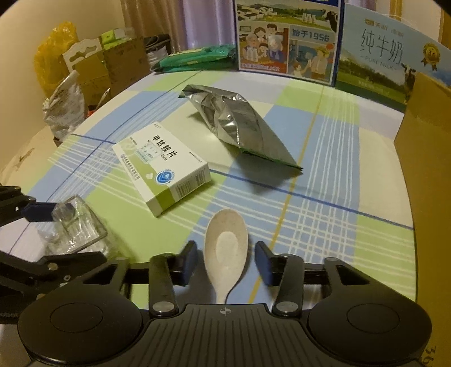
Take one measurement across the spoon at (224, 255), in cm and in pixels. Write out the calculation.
Actual span ≈ 3.1 cm
Endpoints: (204, 255), (246, 257)
Span in the image = √((246 − 204)² + (257 − 255)²) = 42 px
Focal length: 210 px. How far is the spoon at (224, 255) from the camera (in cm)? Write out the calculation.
Distance from the camera = focal length × actual span ÷ span in the image = 210 × 3.1 ÷ 42 = 15.5 cm
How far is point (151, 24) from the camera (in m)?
1.195
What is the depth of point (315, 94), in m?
0.344
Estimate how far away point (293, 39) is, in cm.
32.6
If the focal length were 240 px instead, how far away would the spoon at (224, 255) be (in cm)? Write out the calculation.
Distance from the camera = focal length × actual span ÷ span in the image = 240 × 3.1 ÷ 42 = 17.7 cm
